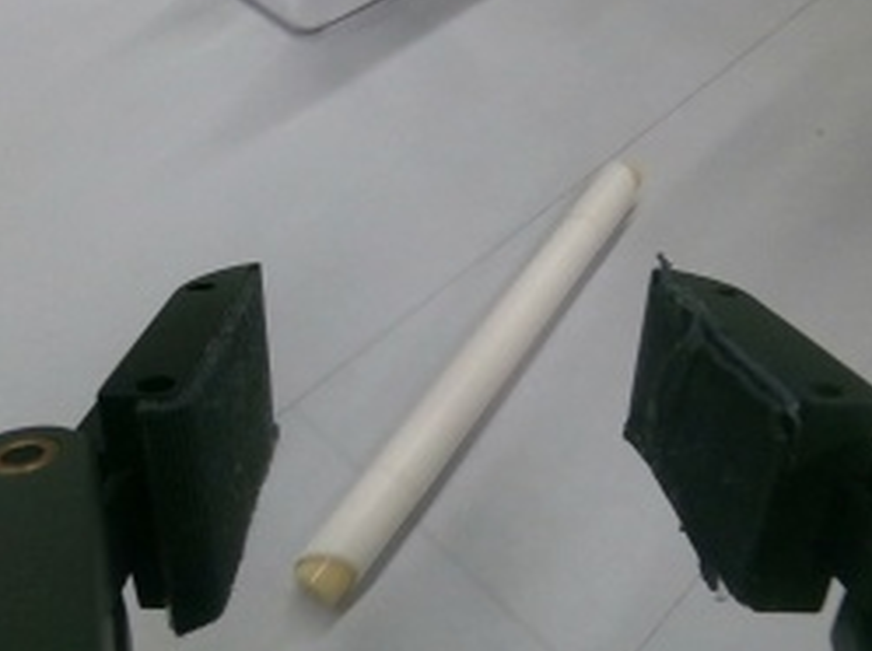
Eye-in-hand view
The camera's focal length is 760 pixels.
Edge to edge, the white paper tube near 400,477 spans 13 millimeters.
The white paper tube near 400,477 has a depth from the camera of 160 millimeters.
